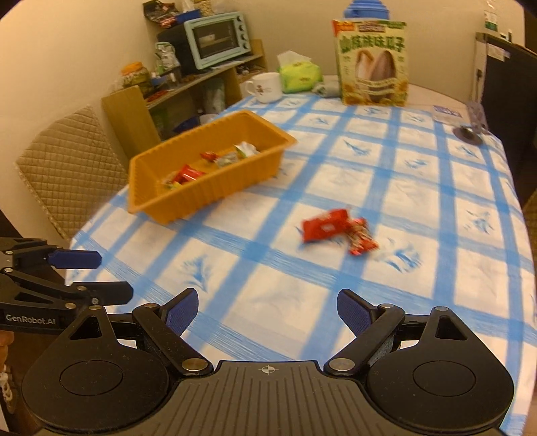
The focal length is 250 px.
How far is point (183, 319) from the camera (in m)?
0.11
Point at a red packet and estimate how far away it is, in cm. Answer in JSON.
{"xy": [332, 223], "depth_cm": 29.0}
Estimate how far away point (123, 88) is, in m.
0.92
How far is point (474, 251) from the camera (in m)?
0.25
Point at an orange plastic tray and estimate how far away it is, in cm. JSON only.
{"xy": [164, 205], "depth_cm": 34.4}
